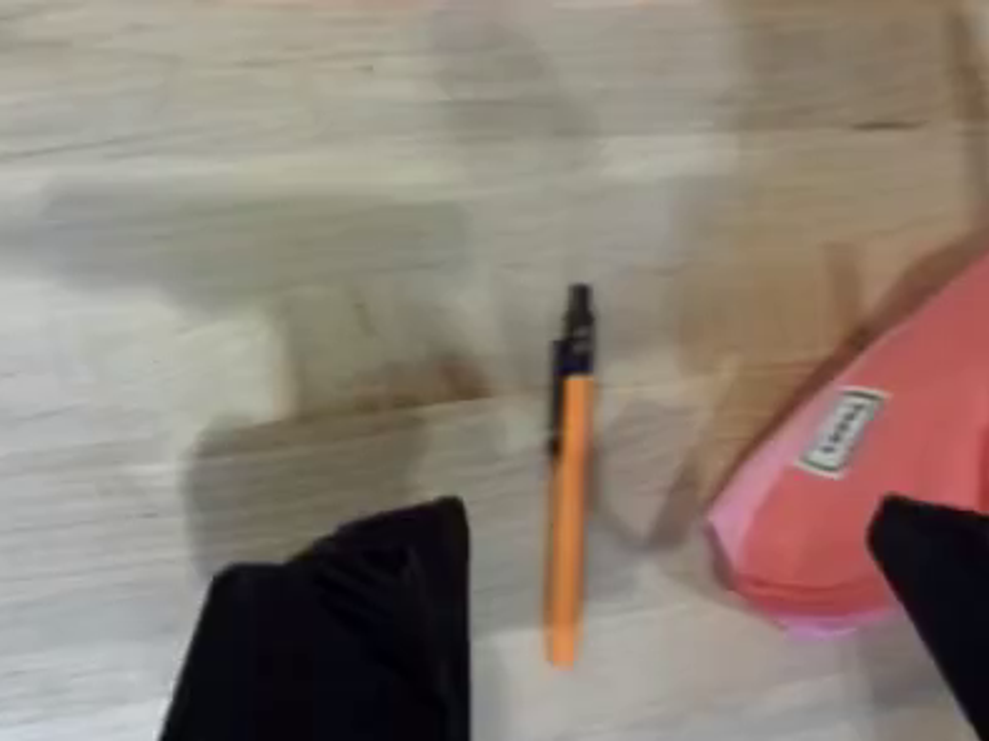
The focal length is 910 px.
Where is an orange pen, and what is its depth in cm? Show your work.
Location: (577, 346)
Opposite edges: (560, 664), (577, 287)
Size in the image = √((577 − 560)² + (664 − 287)²) = 377 px
Physical size ≈ 14.3 cm
Depth = focal length × physical size / size in the image = 910 × 14.3 / 377 = 34.5 cm
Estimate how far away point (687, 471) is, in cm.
36.4
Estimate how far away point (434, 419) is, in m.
0.33
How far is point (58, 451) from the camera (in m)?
0.30
